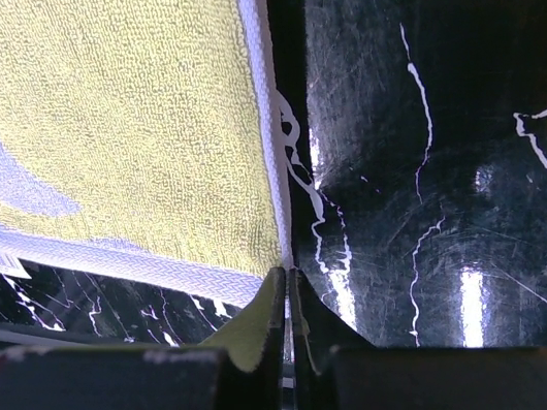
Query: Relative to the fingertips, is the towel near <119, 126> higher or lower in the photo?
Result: higher
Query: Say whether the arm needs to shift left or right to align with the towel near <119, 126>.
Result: left
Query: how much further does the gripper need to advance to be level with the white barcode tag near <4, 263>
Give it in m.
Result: 0.063 m
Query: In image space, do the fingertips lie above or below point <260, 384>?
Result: above
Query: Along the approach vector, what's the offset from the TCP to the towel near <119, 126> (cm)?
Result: 4.3 cm
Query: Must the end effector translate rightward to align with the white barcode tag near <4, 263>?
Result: no
